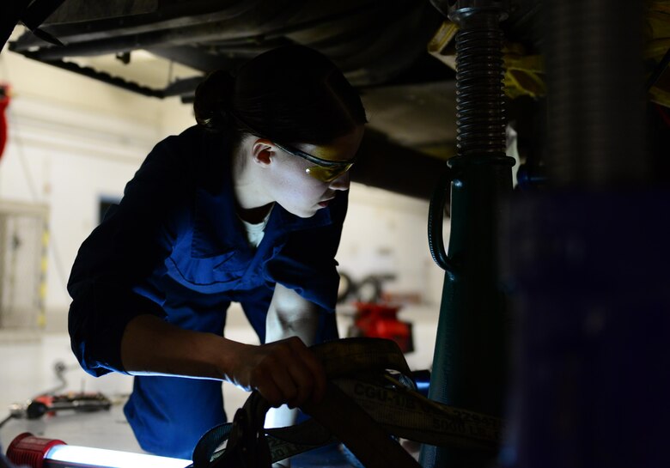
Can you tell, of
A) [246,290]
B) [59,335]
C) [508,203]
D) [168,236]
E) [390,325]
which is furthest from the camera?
[59,335]

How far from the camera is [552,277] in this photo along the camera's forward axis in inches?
12.6

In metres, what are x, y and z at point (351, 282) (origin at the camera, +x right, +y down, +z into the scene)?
(0.21, 0.62, 7.66)

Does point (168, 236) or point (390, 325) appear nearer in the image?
point (168, 236)

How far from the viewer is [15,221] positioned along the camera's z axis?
274 inches

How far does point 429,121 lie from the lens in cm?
261

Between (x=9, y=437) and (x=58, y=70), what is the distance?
632 centimetres

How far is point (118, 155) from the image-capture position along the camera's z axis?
7844mm

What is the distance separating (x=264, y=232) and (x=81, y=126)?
6932mm

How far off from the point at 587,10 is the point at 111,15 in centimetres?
129

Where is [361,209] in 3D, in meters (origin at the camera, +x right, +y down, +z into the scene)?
(0.49, -0.45, 11.22)

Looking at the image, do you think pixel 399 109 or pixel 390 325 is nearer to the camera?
pixel 399 109

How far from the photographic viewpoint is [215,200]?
113 centimetres

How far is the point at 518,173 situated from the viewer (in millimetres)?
1320

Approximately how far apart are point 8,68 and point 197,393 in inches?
253

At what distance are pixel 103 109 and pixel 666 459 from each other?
8.06m

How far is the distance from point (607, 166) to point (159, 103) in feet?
27.6

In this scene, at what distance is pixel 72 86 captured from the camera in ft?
23.7

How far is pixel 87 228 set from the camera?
7621 millimetres

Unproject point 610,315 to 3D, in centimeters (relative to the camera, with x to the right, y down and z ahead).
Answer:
(15, 4, 32)

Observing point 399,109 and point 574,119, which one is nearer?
point 574,119

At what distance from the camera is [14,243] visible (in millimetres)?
6934

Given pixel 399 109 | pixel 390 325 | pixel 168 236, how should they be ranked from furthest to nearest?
pixel 390 325
pixel 399 109
pixel 168 236
